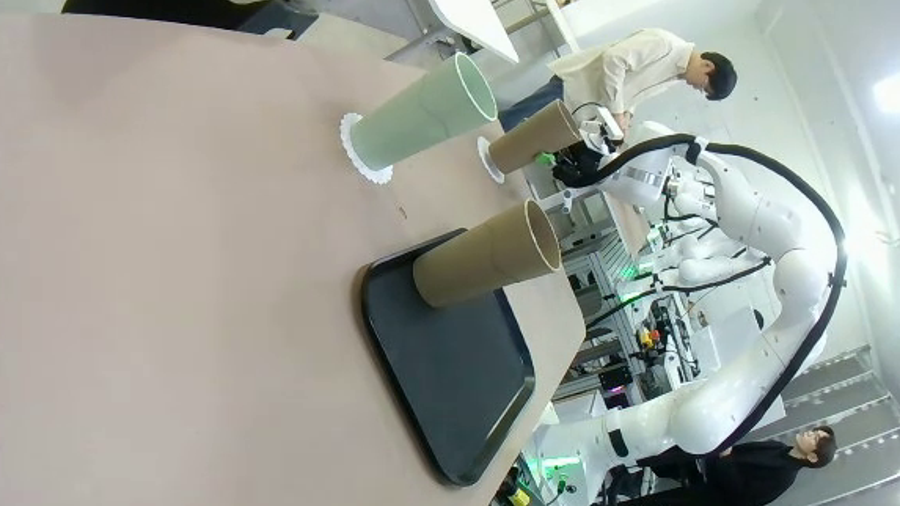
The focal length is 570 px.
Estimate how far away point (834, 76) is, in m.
3.232
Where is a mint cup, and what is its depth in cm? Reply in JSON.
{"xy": [448, 102], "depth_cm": 57.8}
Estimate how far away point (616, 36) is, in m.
3.813
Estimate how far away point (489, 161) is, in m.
1.034
